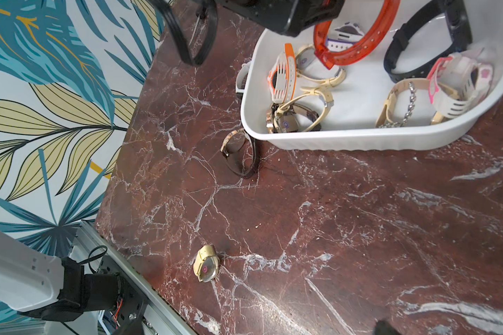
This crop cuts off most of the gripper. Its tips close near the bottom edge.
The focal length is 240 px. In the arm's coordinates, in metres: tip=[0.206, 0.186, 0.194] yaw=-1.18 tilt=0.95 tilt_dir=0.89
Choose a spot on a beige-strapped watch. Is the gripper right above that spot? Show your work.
Beige-strapped watch: pixel (420, 82)
Spot straight below the gripper: (353, 305)
Offset right in the image ≈ 0.094 m
Offset up in the image ≈ 0.198 m
Image right, in the arm's axes = (cos(yaw), sin(yaw)) = (cos(-1.18), sin(-1.18)) = (0.381, -0.925)
Image up, in the arm's axes = (-sin(yaw), cos(yaw)) = (0.925, 0.381)
Move = offset right × image right + offset up × image up = 0.094 × (0.381, -0.925) + 0.198 × (0.925, 0.381) = (0.219, -0.012) m
Target = tip + move = (0.206, 0.186) + (0.219, -0.012) = (0.425, 0.174) m
Distance to move = √(0.219² + (-0.012)²) = 0.219 m
Lined up (within 0.02 m)? 0.219 ≥ 0.02, so no
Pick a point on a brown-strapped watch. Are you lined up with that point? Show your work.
Brown-strapped watch: pixel (236, 167)
Spot straight below the gripper: (353, 305)
Offset right in the image ≈ -0.154 m
Offset up in the image ≈ 0.183 m
Image right, in the arm's axes = (cos(yaw), sin(yaw)) = (cos(-1.18), sin(-1.18)) = (0.381, -0.925)
Image up, in the arm's axes = (-sin(yaw), cos(yaw)) = (0.925, 0.381)
Move = offset right × image right + offset up × image up = -0.154 × (0.381, -0.925) + 0.183 × (0.925, 0.381) = (0.111, 0.212) m
Target = tip + move = (0.206, 0.186) + (0.111, 0.212) = (0.317, 0.398) m
Distance to move = √(0.111² + 0.212²) = 0.239 m
Lined up (within 0.02 m)? 0.239 ≥ 0.02, so no
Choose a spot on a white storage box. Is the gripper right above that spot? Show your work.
White storage box: pixel (495, 10)
Spot straight below the gripper: (353, 305)
Offset right in the image ≈ 0.152 m
Offset up in the image ≈ 0.226 m
Image right, in the arm's axes = (cos(yaw), sin(yaw)) = (cos(-1.18), sin(-1.18)) = (0.381, -0.925)
Image up, in the arm's axes = (-sin(yaw), cos(yaw)) = (0.925, 0.381)
Move = offset right × image right + offset up × image up = 0.152 × (0.381, -0.925) + 0.226 × (0.925, 0.381) = (0.267, -0.054) m
Target = tip + move = (0.206, 0.186) + (0.267, -0.054) = (0.473, 0.132) m
Distance to move = √(0.267² + (-0.054)²) = 0.272 m
Lined up (within 0.02 m)? 0.272 ≥ 0.02, so no
